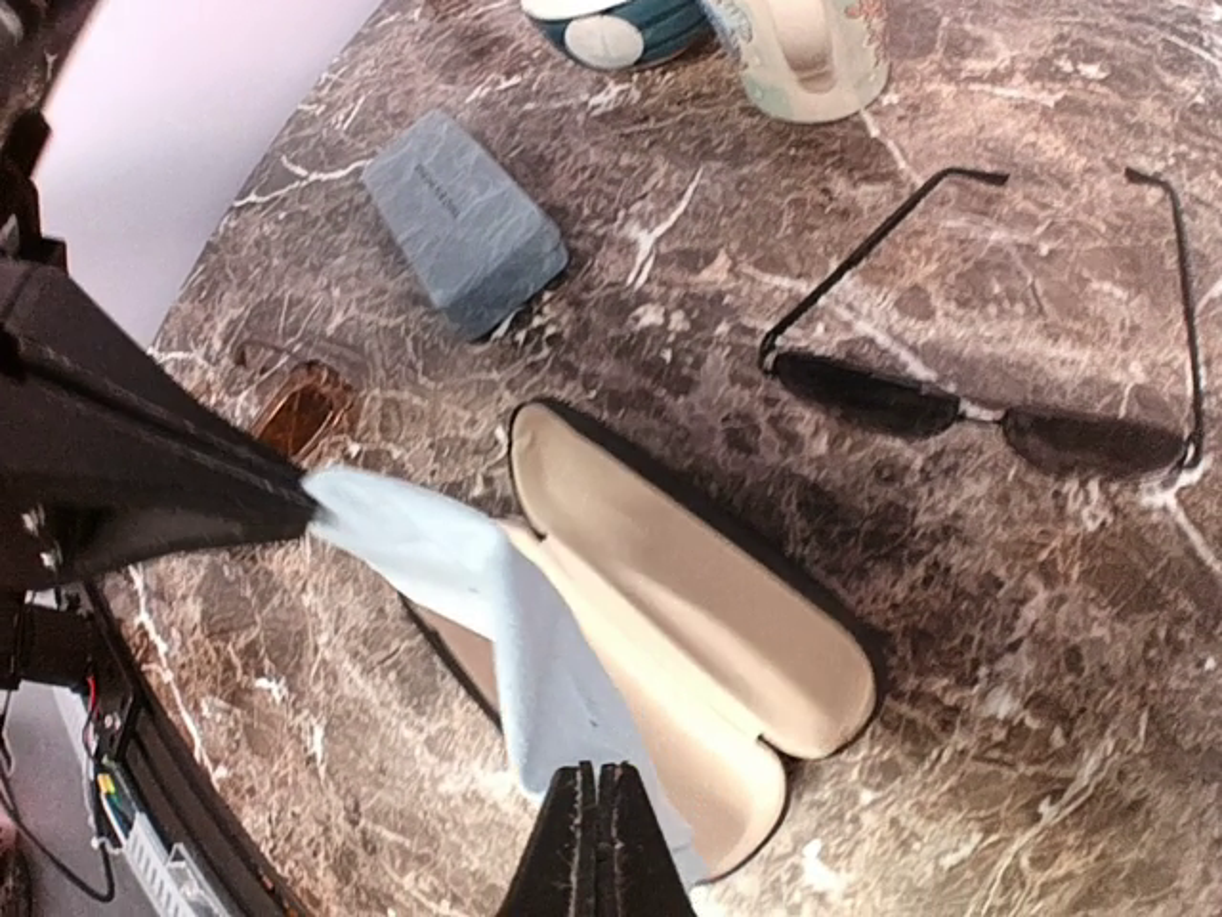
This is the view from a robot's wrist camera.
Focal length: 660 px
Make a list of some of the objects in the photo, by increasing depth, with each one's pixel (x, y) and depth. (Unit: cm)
black sunglasses: [1056, 442]; 18.6 cm
open glasses case: [728, 660]; 19.8 cm
beige ceramic mug: [799, 60]; 23.0 cm
teal bowl: [602, 35]; 28.6 cm
gray rectangular box: [478, 245]; 28.7 cm

